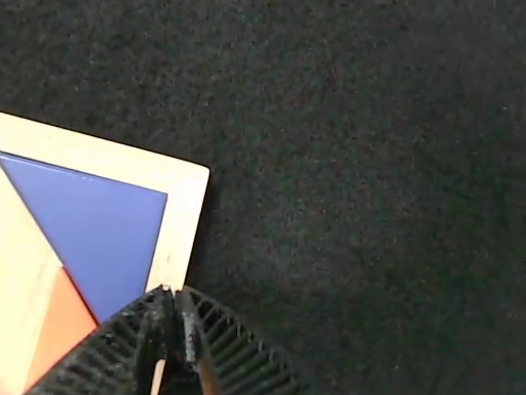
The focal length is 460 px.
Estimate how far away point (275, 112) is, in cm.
14.5
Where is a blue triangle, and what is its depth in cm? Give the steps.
Position in the image: (101, 225)
Endpoints: (46, 239), (133, 185)
Apparent size = sqrt((133 - 46)**2 + (239 - 185)**2) = 102 px
Real size ~ 2.9 cm
Distance from the camera = focal length * real size / apparent size = 460 * 2.9 / 102 = 13.1 cm
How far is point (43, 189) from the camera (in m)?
0.134
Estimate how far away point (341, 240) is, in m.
0.145
